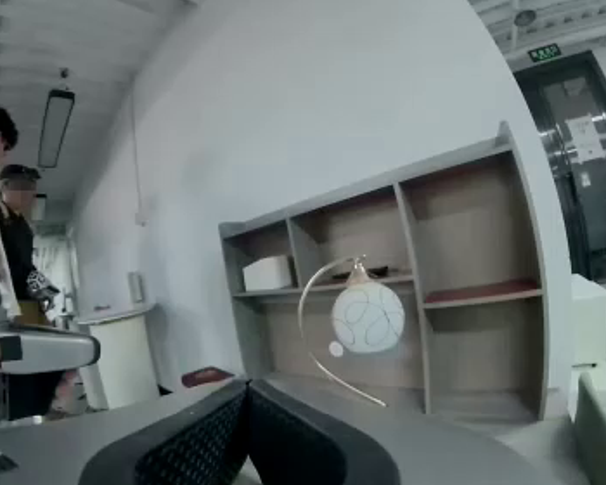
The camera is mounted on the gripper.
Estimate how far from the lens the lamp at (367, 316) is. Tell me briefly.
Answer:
The range from the camera to the lamp at (367, 316) is 0.443 m.
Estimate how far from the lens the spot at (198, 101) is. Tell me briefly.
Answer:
The range from the camera to the spot at (198, 101) is 1.216 m.
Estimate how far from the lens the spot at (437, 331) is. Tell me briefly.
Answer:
The range from the camera to the spot at (437, 331) is 0.665 m.
